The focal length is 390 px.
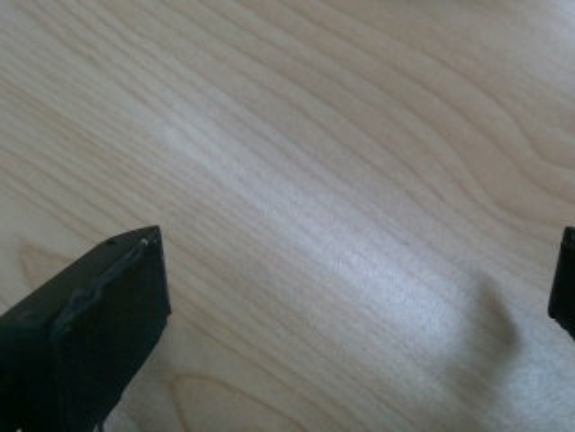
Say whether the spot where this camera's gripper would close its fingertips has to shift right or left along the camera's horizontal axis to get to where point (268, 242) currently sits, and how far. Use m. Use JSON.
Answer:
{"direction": "left", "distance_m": 0.024}

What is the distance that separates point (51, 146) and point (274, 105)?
71 mm

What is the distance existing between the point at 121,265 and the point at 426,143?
0.097m

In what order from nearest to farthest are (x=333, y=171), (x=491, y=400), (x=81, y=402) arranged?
1. (x=81, y=402)
2. (x=491, y=400)
3. (x=333, y=171)

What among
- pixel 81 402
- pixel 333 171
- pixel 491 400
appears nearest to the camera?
pixel 81 402

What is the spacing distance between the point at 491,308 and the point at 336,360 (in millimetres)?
45

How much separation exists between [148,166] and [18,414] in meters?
0.080

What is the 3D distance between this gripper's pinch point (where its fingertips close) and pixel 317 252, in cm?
1.1

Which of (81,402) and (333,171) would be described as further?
(333,171)

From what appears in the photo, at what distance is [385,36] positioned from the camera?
0.142 m

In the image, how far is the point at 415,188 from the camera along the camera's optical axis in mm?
118

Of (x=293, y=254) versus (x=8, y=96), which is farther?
(x=8, y=96)

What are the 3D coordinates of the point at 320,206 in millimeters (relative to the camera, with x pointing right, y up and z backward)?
(10, 3, -117)

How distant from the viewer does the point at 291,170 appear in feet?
0.401

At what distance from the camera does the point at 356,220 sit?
0.115m

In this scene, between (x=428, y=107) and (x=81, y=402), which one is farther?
(x=428, y=107)

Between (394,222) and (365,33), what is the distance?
0.076 meters

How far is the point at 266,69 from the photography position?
13.8 centimetres

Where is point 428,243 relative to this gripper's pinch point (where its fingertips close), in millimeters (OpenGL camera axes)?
(22, -2, 0)

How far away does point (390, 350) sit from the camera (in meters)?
0.101

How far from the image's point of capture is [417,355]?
100mm

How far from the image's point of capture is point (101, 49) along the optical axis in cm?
14.4

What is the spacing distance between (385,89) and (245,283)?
81mm

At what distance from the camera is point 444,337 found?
0.101 meters

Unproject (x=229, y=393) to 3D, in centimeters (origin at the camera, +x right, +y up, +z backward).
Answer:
(-1.4, -4.4, -9.9)

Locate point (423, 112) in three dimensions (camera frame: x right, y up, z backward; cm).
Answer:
(4.6, 3.5, -12.9)

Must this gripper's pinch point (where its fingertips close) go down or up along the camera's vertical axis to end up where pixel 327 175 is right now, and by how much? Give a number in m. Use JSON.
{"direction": "up", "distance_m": 0.019}
